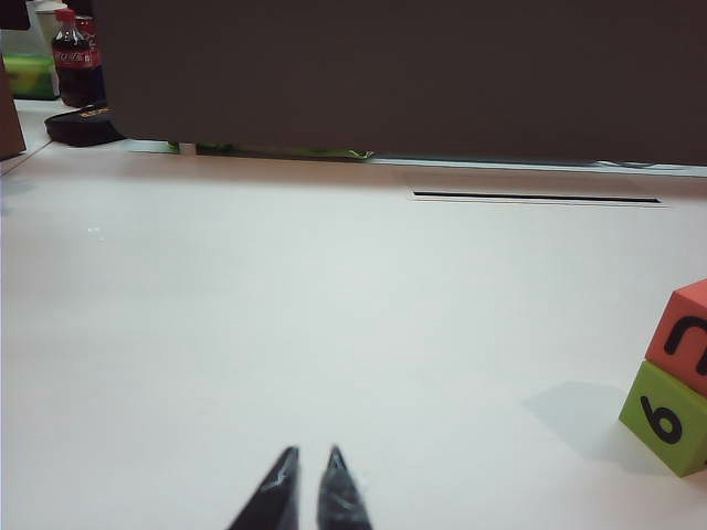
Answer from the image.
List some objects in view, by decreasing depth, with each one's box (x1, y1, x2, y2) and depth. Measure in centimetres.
1. green plastic container: [3, 54, 59, 100]; 91.9 cm
2. cola bottle: [52, 9, 103, 107]; 87.4 cm
3. black pouch: [45, 100, 125, 147]; 73.3 cm
4. black computer monitor: [95, 0, 707, 165]; 72.3 cm
5. brown cardboard box: [0, 57, 25, 160]; 66.4 cm
6. green cube block: [620, 361, 707, 477]; 30.2 cm
7. red cube block: [645, 279, 707, 396]; 29.7 cm

